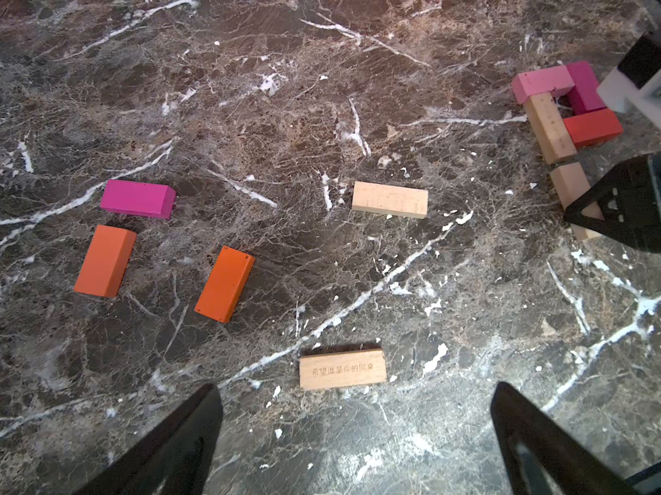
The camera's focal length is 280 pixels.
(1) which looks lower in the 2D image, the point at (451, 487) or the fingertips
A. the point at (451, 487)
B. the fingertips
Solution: A. the point at (451, 487)
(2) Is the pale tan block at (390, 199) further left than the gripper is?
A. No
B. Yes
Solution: A. No
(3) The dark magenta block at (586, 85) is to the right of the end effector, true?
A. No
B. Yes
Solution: B. Yes
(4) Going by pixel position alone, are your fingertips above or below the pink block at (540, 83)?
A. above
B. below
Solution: B. below
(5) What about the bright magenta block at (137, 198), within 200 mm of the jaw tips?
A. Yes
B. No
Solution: B. No
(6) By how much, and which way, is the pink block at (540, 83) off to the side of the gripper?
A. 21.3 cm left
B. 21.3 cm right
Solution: B. 21.3 cm right
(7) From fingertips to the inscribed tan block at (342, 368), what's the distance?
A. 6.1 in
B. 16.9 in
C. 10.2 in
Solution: A. 6.1 in
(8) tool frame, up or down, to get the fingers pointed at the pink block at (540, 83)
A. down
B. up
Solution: B. up
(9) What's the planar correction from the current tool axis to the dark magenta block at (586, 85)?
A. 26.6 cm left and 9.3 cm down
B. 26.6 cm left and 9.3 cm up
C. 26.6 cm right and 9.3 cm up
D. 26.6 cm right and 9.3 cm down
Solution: C. 26.6 cm right and 9.3 cm up
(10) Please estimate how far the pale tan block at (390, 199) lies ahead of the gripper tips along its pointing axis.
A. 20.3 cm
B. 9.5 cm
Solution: A. 20.3 cm
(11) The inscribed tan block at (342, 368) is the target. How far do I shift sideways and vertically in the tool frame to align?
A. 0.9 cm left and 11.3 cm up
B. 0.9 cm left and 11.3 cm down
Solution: B. 0.9 cm left and 11.3 cm down
